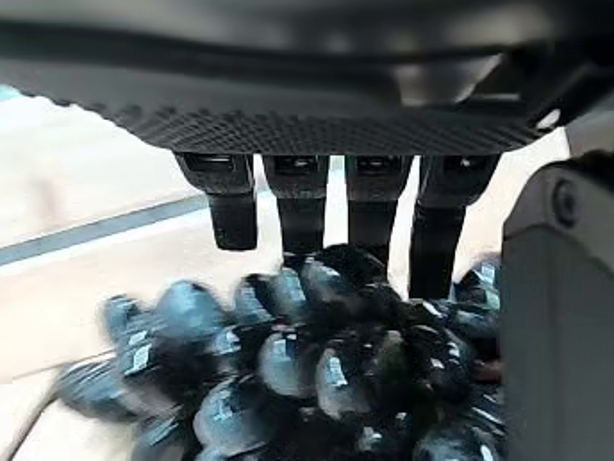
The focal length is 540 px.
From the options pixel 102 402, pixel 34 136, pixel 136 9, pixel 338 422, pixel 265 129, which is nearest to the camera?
pixel 136 9

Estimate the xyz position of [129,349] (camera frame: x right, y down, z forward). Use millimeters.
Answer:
(-55, 37, 165)

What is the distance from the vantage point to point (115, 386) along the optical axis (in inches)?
6.90

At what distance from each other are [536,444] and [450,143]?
4.5 centimetres

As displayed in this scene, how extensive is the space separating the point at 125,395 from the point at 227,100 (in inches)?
4.97

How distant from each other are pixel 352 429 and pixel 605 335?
2.86 inches

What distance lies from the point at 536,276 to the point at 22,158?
274 mm

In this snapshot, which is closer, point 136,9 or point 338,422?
point 136,9

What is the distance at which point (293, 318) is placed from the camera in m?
0.140

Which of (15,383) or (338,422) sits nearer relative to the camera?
(338,422)

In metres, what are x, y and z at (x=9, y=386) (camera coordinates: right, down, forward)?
(-0.163, 0.086, 0.293)

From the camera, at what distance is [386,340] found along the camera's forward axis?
0.127 meters

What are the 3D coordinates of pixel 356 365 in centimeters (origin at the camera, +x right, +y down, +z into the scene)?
(1.1, 3.0, 11.8)

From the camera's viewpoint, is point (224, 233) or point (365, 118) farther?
point (224, 233)

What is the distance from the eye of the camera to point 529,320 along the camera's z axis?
7.2 cm

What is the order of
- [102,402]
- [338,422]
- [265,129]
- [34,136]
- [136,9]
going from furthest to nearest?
[34,136]
[102,402]
[338,422]
[265,129]
[136,9]

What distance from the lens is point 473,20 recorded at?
2.07 inches

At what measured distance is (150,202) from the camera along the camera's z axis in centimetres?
28.7

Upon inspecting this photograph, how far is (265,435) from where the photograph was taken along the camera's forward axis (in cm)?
12.9

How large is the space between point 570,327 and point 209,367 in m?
0.115

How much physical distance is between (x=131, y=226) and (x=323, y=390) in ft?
0.662

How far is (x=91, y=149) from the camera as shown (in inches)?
11.01

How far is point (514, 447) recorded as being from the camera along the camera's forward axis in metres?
0.080
